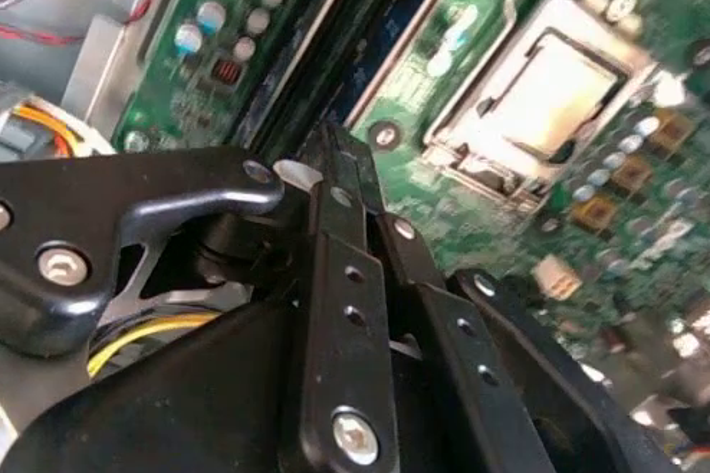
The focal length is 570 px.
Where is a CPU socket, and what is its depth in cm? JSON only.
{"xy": [556, 81], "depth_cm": 18.3}
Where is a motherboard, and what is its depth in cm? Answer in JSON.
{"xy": [556, 114], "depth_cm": 18.9}
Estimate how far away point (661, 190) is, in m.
0.212
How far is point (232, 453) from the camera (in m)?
0.062
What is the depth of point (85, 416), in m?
0.058
